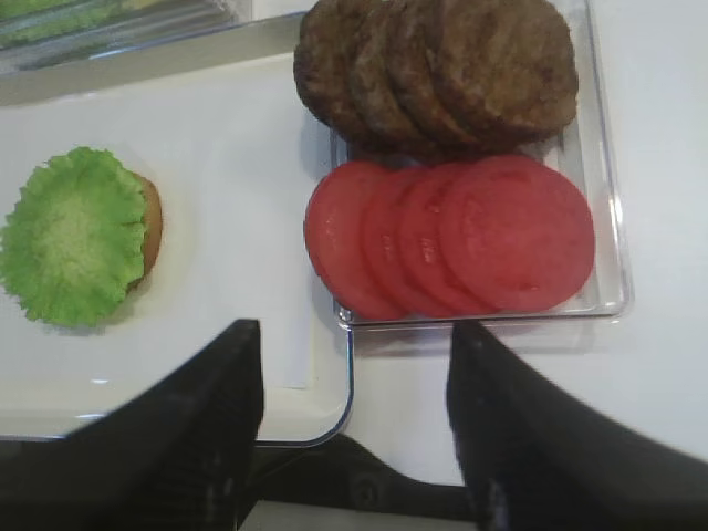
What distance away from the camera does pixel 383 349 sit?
0.301 m

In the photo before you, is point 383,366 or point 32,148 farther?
point 32,148

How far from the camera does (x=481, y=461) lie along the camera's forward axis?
9.6cm

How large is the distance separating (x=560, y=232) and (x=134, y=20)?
292mm

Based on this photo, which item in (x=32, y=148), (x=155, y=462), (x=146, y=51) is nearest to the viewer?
(x=155, y=462)

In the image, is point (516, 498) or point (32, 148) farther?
point (32, 148)

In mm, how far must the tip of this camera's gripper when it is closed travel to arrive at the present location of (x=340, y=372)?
187

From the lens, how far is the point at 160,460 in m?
0.064

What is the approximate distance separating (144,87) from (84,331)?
0.173 m

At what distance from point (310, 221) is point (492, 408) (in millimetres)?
175

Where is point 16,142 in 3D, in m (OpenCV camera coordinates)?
(-0.257, -0.080, 0.410)

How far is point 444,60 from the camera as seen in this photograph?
0.833 ft

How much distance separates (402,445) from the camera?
28.9cm

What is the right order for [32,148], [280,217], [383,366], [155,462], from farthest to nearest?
[32,148], [280,217], [383,366], [155,462]

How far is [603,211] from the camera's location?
28.1 cm

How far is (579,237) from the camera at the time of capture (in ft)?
0.882

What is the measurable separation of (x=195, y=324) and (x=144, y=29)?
0.195 meters

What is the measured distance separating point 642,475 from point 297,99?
31.9 centimetres

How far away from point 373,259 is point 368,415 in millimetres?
94

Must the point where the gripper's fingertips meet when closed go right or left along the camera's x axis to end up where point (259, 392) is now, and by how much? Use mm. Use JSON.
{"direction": "left", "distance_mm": 21}

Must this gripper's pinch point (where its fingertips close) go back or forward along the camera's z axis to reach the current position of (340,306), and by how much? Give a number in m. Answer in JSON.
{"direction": "forward", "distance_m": 0.140}

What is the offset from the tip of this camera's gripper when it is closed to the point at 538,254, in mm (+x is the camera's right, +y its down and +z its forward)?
(89, -22, 141)

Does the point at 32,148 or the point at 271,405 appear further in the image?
the point at 32,148

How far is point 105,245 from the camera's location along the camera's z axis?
342mm

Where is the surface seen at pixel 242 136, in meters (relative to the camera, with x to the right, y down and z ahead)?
(-0.075, -0.073, 0.353)

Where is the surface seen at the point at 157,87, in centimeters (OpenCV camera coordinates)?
(-14.0, -11.3, 38.2)

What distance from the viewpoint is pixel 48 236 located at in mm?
357
